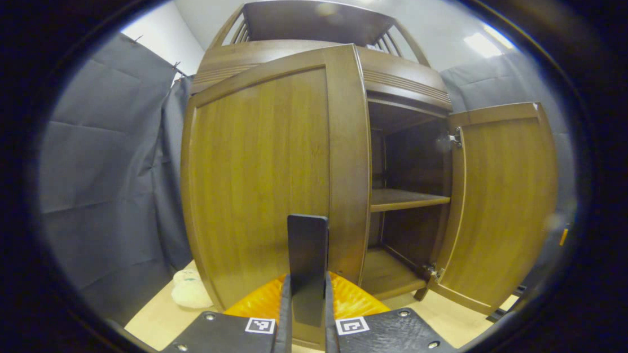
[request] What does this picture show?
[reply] It shows a wide, fisheye view of a gripper in front of a brown wooden cabinet with one door open.
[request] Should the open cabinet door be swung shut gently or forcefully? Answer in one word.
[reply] Gently
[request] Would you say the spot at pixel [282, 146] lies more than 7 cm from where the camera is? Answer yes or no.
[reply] yes
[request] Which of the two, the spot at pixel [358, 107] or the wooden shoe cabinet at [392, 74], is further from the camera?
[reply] the wooden shoe cabinet at [392, 74]
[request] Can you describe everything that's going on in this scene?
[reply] A brown wooden cabinet stands in front of the camera, with its right door swung open to show empty-looking shelves and its left door in front of the gripper. Dark grey fabric hangs on the left, and a pale object sits on the light floor near the cabinet. The gripper, with orange parts and black-and-white square markers, reaches in from the bottom of the view.
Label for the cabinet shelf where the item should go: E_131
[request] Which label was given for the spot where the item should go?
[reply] The label given is E_131.
